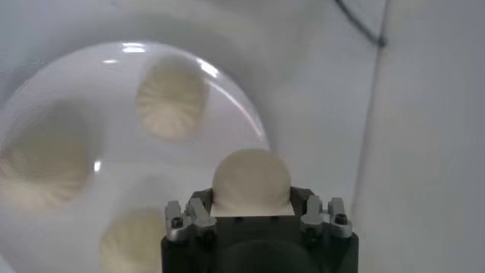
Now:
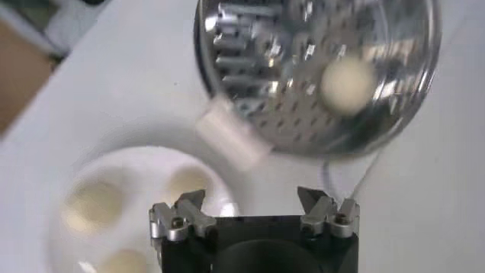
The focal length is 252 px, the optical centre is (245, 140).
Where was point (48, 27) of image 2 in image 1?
out of view
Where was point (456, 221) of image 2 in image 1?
out of view
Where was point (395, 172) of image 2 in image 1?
[409, 11]
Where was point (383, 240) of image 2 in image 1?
[421, 98]
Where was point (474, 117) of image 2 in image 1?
out of view
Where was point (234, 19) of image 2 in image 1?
out of view
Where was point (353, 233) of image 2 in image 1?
on the gripper
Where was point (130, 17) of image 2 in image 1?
out of view
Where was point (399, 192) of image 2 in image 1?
[420, 35]
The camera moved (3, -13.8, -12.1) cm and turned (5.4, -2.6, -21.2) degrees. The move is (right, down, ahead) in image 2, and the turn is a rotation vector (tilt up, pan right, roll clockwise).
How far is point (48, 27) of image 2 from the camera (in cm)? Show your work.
Same point in image 1: out of view, so can't triangulate
Depth by eye ≈ 85.4 cm
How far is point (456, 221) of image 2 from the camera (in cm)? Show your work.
Same point in image 1: out of view, so can't triangulate
Depth by eye ≈ 59.6 cm
